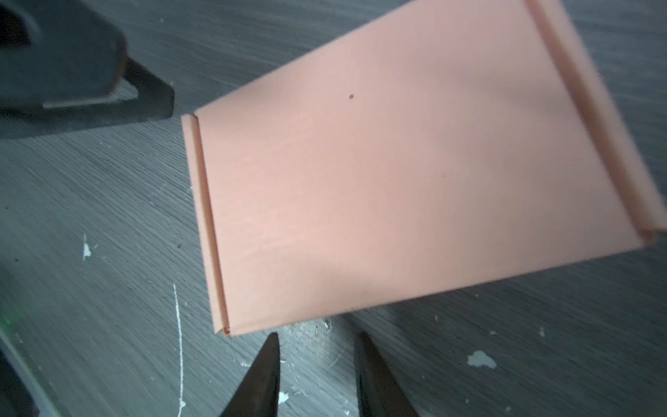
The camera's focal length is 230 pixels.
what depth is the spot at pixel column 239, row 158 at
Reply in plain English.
The spot at pixel column 239, row 158 lies at roughly 10.8 cm from the camera.
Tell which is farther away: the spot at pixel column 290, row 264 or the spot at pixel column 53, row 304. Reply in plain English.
Measured from the camera, the farther of the spot at pixel column 290, row 264 and the spot at pixel column 53, row 304 is the spot at pixel column 53, row 304.
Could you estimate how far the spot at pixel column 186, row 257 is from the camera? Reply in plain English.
The z-distance from the camera to the spot at pixel column 186, row 257 is 16.1 cm.
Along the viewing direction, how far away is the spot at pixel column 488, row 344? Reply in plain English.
Measured from the camera, the spot at pixel column 488, row 344 is 10.6 cm away.
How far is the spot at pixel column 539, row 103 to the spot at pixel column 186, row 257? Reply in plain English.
A string stretched from the spot at pixel column 539, row 103 to the spot at pixel column 186, row 257 would measure 19.4 cm.
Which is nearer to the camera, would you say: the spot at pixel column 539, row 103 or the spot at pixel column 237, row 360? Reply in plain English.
Comparing the spot at pixel column 539, row 103 with the spot at pixel column 237, row 360, the nearer to the camera is the spot at pixel column 539, row 103.
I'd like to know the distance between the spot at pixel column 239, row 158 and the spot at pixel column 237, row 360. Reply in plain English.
The direct distance between the spot at pixel column 239, row 158 and the spot at pixel column 237, row 360 works out to 11.3 cm.
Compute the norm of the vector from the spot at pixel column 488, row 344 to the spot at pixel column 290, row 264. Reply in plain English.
Measured point to point, the spot at pixel column 488, row 344 and the spot at pixel column 290, row 264 are 9.7 cm apart.
